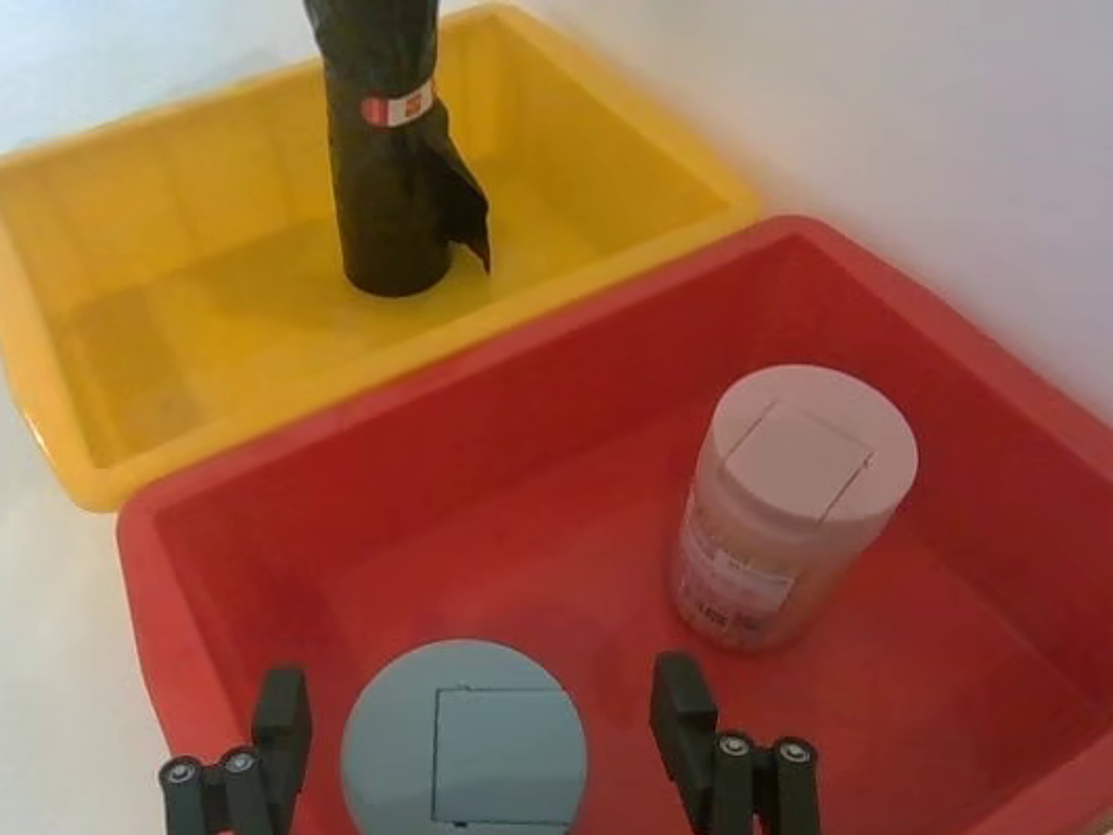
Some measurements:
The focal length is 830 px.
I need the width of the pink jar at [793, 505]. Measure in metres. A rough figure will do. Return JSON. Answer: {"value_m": 0.05}
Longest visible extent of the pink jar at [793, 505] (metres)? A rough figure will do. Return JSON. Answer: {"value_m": 0.08}
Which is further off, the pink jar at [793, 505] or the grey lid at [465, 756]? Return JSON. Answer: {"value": "pink jar"}
